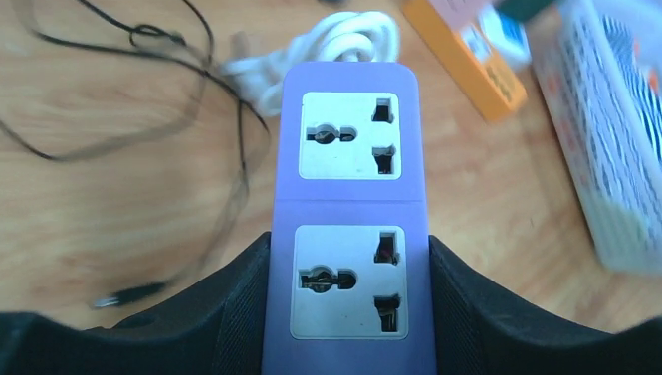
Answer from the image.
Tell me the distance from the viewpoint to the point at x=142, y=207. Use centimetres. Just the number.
26.0
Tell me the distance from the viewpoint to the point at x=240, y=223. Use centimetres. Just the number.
28.5
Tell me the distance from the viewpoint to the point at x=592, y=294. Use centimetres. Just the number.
43.4
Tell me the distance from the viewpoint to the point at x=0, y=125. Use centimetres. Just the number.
24.1
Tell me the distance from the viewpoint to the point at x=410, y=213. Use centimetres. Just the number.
13.2
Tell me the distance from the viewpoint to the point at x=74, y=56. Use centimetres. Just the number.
27.2
